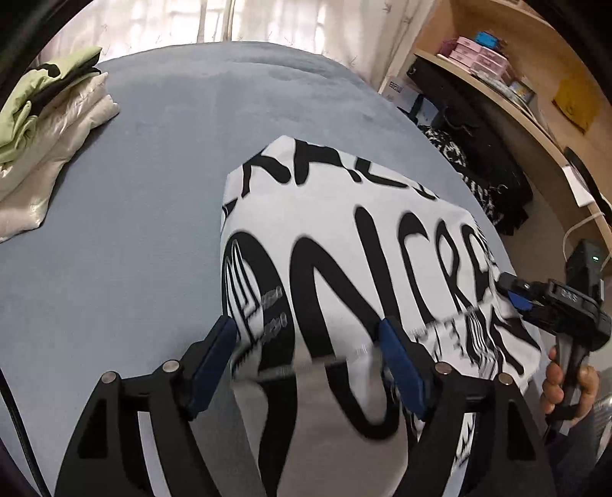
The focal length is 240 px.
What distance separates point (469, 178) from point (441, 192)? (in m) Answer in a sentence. That's roughly 0.445 m.
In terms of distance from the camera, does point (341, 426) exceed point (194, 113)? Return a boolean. false
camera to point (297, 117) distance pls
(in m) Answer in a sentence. The camera is 0.316 m from point (297, 117).
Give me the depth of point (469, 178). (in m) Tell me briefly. 0.607 m or so.
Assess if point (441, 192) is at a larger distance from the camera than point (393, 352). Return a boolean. true
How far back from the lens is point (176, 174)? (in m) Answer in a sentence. That's 0.190 m.
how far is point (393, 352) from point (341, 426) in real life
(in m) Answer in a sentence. It's about 0.041 m.
